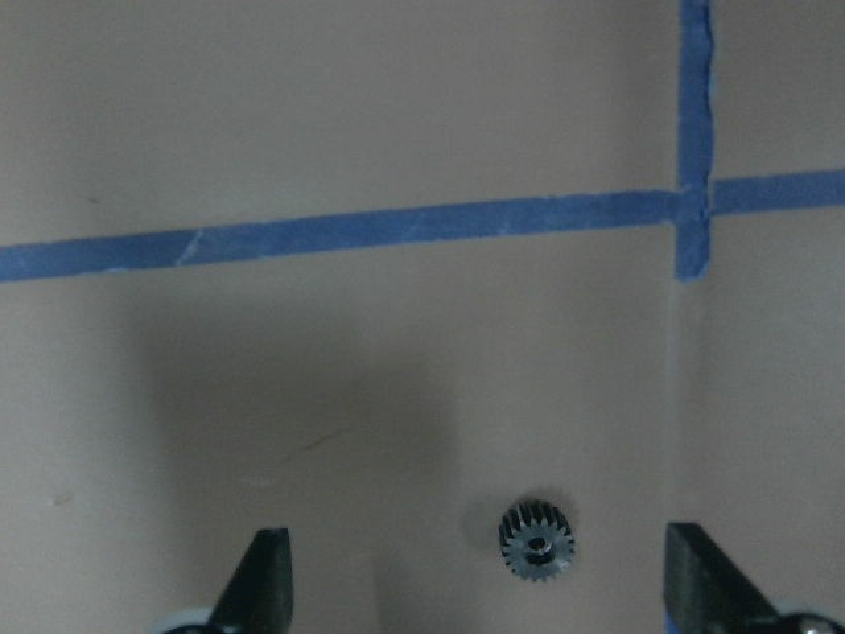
Moving straight along its axis, the tool tip reaches the level of the small toothed gear after 0.02 meters.
In the left-right direction, the small toothed gear is displaced from the claw by 0.02 meters to the right.
